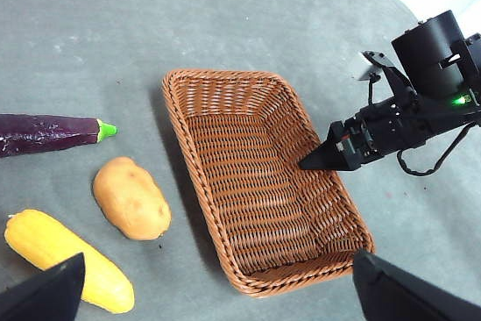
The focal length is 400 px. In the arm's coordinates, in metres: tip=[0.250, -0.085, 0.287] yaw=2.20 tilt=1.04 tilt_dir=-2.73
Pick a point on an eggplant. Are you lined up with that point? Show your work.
Eggplant: pixel (20, 135)
Going straight down, the gripper lands: below the image
Error right in the image ≈ -0.133 m
Error up in the image ≈ 0.229 m
Image right, in the arm's axes = (cos(yaw), sin(yaw)) = (cos(2.20), sin(2.20)) = (-0.589, 0.808)
Image up, in the arm's axes = (-sin(yaw), cos(yaw)) = (-0.808, -0.589)
Move = error right * image right + error up * image up = -0.133 * (-0.589, 0.808) + 0.229 * (-0.808, -0.589) = (-0.107, -0.242) m
Goal = tip + move = (0.250, -0.085) + (-0.107, -0.242) = (0.143, -0.327) m
Distance to move = sqrt((-0.107)^2 + (-0.242)^2) = 0.265 m
Lined up (within 0.02 m)? 0.265 >= 0.02, so no
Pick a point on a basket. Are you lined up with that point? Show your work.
Basket: pixel (265, 263)
Going straight down, the gripper lands: below the image
Error right in the image ≈ 0.152 m
Error up in the image ≈ 0.146 m
Image right, in the arm's axes = (cos(yaw), sin(yaw)) = (cos(2.20), sin(2.20)) = (-0.589, 0.808)
Image up, in the arm's axes = (-sin(yaw), cos(yaw)) = (-0.808, -0.589)
Move = error right * image right + error up * image up = 0.152 * (-0.589, 0.808) + 0.146 * (-0.808, -0.589) = (-0.207, 0.037) m
Goal = tip + move = (0.250, -0.085) + (-0.207, 0.037) = (0.043, -0.048) m
Distance to move = sqrt((-0.207)^2 + 0.037^2) = 0.210 m
Lined up (within 0.02 m)? 0.210 >= 0.02, so no
